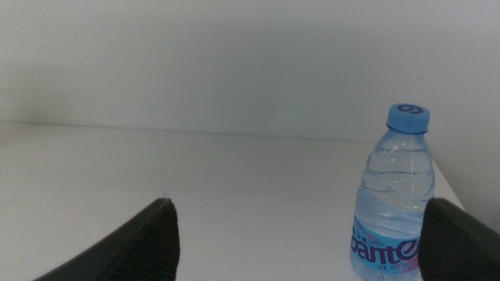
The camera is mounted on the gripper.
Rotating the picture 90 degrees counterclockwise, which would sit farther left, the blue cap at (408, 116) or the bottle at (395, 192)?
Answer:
The blue cap
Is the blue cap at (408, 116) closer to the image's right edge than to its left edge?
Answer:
Yes
